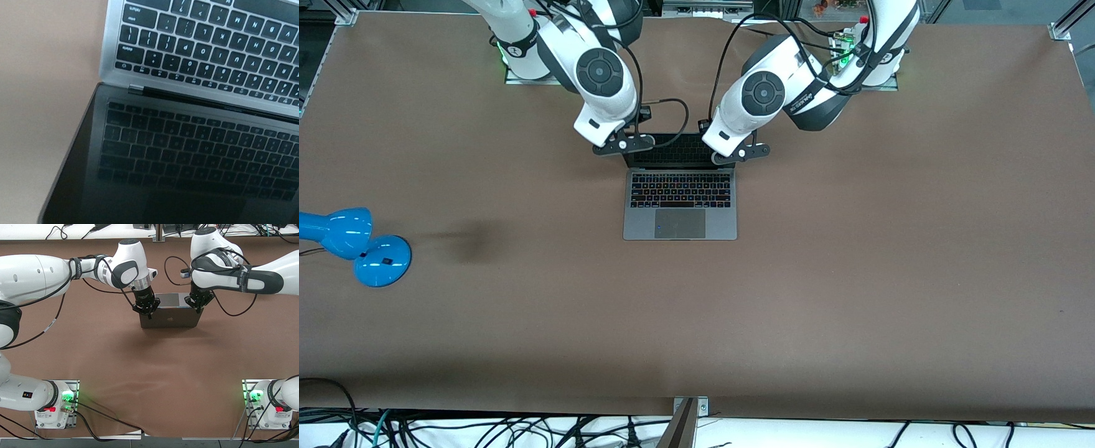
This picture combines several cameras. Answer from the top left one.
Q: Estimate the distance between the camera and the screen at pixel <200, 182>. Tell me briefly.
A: 17.1 centimetres from the camera.
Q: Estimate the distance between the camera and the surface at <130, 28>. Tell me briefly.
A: 26.5 centimetres from the camera.
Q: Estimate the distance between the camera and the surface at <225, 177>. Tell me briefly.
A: 18.2 centimetres from the camera.
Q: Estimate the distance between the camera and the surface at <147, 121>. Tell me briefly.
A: 23.4 centimetres from the camera.
